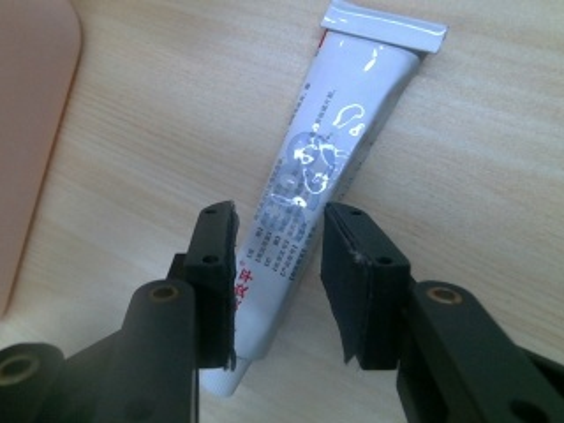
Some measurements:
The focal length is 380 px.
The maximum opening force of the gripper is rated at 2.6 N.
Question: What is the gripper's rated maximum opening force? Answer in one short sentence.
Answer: The gripper's maximum opening force is rated at 2.6 N.

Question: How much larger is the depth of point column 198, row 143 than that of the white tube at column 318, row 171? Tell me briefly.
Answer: By about 0.021 m.

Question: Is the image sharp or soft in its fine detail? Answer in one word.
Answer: Soft

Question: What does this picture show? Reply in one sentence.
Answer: A white printed squeeze tube lies on a light wooden surface, with the dark jaws of a gripper reaching in from the bottom of the view.

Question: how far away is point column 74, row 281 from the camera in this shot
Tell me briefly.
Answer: The camera is 0.154 m from point column 74, row 281.

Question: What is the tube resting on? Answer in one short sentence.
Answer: The tube is on a light wood-grained surface.

